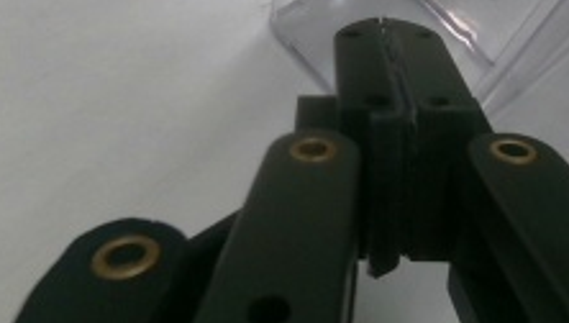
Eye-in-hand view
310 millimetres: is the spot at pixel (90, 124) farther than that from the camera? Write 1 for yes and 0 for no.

0

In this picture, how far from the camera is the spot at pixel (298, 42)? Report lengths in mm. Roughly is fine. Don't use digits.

One hundred forty-eight millimetres

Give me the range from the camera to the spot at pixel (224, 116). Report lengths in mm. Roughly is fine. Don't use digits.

One hundred thirty-eight millimetres

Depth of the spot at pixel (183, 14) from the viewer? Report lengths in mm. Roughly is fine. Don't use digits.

One hundred fifty millimetres

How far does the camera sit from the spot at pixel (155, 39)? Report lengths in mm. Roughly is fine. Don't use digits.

One hundred forty-six millimetres

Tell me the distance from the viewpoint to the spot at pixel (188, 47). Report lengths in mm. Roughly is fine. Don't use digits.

One hundred forty-six millimetres

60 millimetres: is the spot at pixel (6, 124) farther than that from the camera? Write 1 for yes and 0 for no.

1

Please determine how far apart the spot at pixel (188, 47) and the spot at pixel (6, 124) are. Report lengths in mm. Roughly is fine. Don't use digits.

Forty-six millimetres

